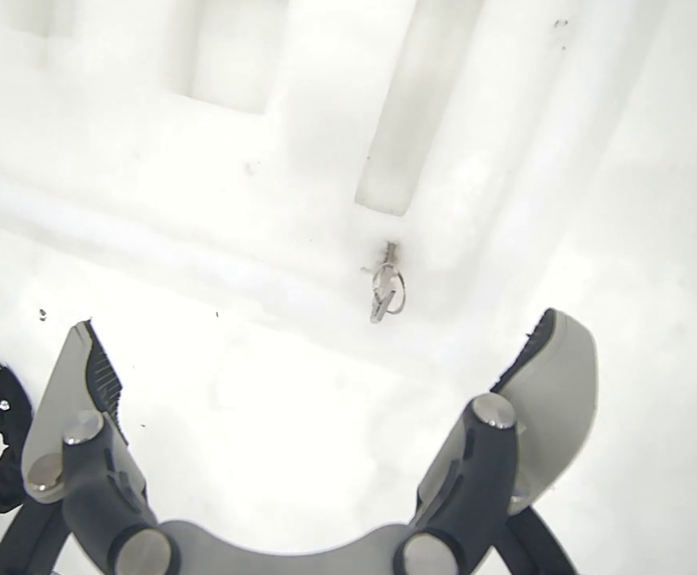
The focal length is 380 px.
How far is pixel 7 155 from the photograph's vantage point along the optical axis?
17.2 cm

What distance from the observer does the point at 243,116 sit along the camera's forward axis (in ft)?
0.54

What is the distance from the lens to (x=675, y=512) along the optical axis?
22.8 centimetres

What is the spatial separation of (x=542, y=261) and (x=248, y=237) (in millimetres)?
145

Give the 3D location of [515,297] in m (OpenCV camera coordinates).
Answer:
(0.085, 0.005, 0.204)

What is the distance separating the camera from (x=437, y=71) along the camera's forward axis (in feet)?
0.50

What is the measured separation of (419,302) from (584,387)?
89 mm

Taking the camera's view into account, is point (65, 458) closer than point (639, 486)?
Yes

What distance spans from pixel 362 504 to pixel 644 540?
0.583ft

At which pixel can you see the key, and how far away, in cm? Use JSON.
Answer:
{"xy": [387, 282], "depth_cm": 17.4}

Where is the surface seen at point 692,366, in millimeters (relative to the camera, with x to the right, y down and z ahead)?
(178, 41, 204)

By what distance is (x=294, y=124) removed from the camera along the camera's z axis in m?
0.16

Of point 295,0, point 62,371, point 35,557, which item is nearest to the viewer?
point 35,557

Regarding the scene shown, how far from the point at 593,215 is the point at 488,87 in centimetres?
8.5

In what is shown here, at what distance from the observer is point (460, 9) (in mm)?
145

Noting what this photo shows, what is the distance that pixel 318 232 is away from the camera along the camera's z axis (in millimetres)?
173

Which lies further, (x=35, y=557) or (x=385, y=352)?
(x=385, y=352)

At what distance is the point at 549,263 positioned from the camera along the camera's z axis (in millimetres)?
198
